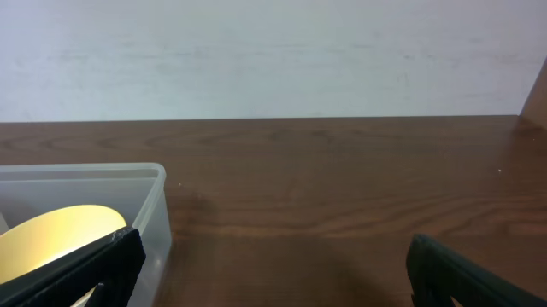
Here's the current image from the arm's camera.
Question: Determine the left-right offset of the container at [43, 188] from the fingertips. Measure in inches.
Answer: 9.3 inches left

